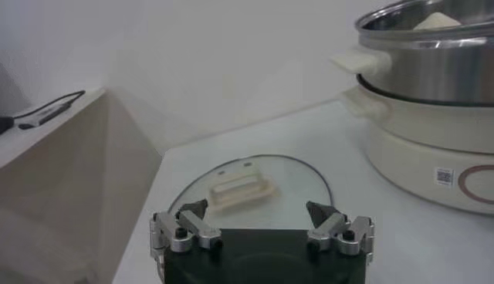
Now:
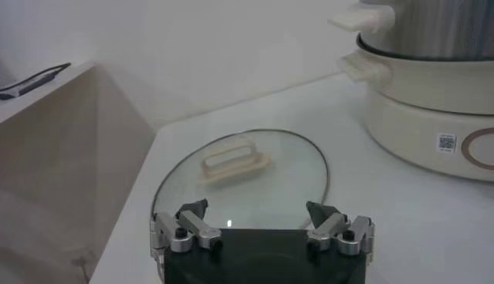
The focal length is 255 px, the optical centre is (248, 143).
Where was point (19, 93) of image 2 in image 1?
[39, 123]
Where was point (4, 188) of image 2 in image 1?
[12, 208]
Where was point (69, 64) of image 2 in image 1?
[83, 92]
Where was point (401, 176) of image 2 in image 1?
[402, 206]
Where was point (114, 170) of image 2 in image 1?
[120, 190]
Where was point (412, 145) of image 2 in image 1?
[412, 176]
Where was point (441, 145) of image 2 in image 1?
[439, 178]
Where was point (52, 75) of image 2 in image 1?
[68, 104]
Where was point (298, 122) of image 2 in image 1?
[301, 148]
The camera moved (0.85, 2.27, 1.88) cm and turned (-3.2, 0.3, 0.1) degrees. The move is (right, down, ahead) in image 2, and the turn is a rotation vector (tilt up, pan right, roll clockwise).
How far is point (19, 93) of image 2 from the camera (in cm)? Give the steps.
Match in image 1: (39, 123)
Lens distortion: small
Without the rotation = (39, 123) rotated by (3.2, -0.3, -0.1) degrees = (35, 109)
Shift in x = 35 - 19 = 16 px
Pixels from centre = 35 - 248 = -213 px
Depth = (focal length * move right - pixels from centre * move ahead) / shift = (255 * 0.85 - (-213) * 1.88) / 16 = (216.75 - (-400.44)) / 16 = 617.19 / 16 = 38.6 cm
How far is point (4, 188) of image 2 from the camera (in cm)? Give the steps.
Match in image 1: (12, 208)
Lens distortion: small
Without the rotation = (12, 208) rotated by (3.2, -0.3, -0.1) degrees = (13, 194)
Shift in x = 13 - 4 = 9 px, too small to triangulate
Estimated depth ≈ 75.7 cm
